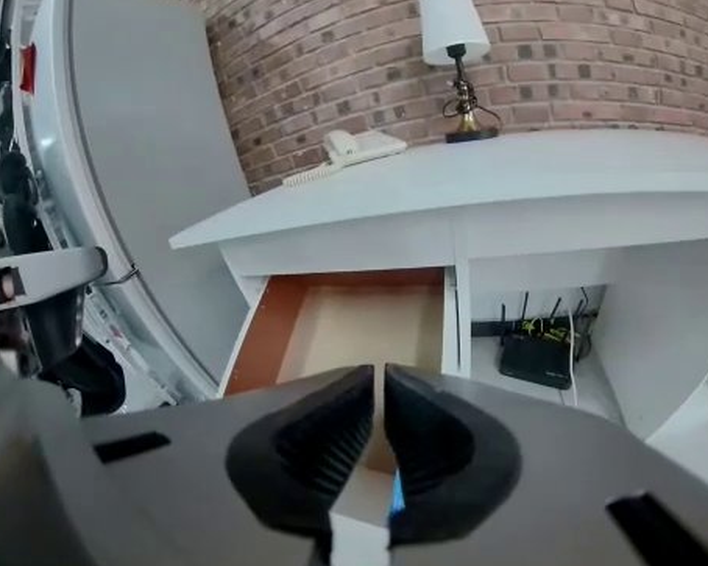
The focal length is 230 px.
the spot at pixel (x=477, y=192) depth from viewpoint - 11.7 cm.
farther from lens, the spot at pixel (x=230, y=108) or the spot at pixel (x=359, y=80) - The spot at pixel (x=230, y=108).
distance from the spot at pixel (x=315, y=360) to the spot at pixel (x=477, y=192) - 34.1 cm.
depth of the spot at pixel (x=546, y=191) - 10.1 cm.
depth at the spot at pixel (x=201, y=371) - 61.2 cm.
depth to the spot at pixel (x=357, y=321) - 38.7 cm.
